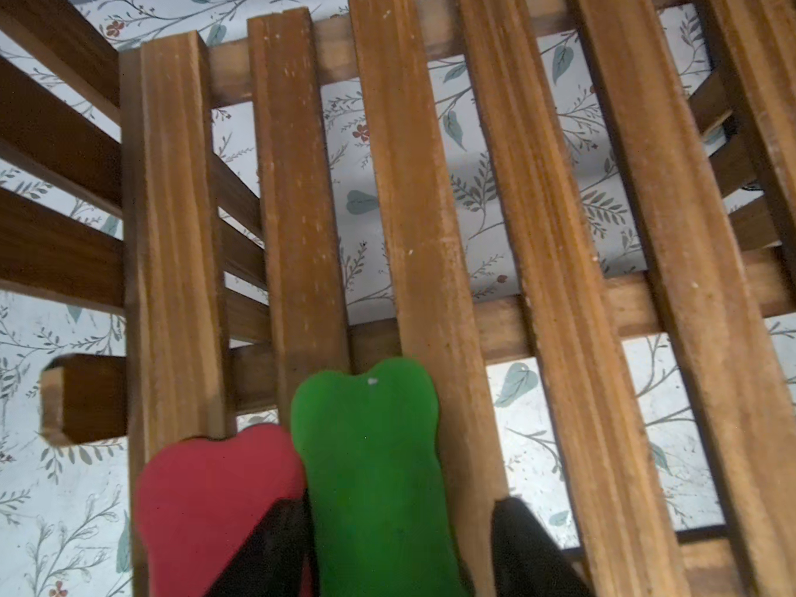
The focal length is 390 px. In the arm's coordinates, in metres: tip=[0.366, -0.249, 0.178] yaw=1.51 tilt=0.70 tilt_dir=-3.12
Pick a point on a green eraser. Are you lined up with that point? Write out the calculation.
Green eraser: at (366, 461)
Where the gripper would land if lowered straight down: (393, 518)
Error right in the image: about -0.007 m
Error up in the image: about 0.012 m
Image right, in the arm's axes = (cos(yaw), sin(yaw)) = (cos(1.51), sin(1.51)) = (0.061, 0.998)
Image up, in the arm's axes = (-sin(yaw), cos(yaw)) = (-0.998, 0.061)
Move = error right * image right + error up * image up = -0.007 * (0.061, 0.998) + 0.012 * (-0.998, 0.061) = (-0.012, -0.006) m
New position = tip + move = (0.366, -0.249) + (-0.012, -0.006) = (0.354, -0.255) m
Distance to move = sqrt((-0.012)^2 + (-0.006)^2) = 0.013 m
Lined up (within 0.02 m)? 0.013 < 0.02, so yes
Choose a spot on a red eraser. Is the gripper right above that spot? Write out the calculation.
Red eraser: at (208, 491)
Where the gripper would land if lowered straight down: (393, 518)
Error right in the image: about -0.046 m
Error up in the image: about 0.005 m
Image right, in the arm's axes = (cos(yaw), sin(yaw)) = (cos(1.51), sin(1.51)) = (0.061, 0.998)
Image up, in the arm's axes = (-sin(yaw), cos(yaw)) = (-0.998, 0.061)
Move = error right * image right + error up * image up = -0.046 * (0.061, 0.998) + 0.005 * (-0.998, 0.061) = (-0.008, -0.046) m
New position = tip + move = (0.366, -0.249) + (-0.008, -0.046) = (0.358, -0.295) m
Distance to move = sqrt((-0.008)^2 + (-0.046)^2) = 0.047 m
Lined up (within 0.02 m)? 0.047 >= 0.02, so no
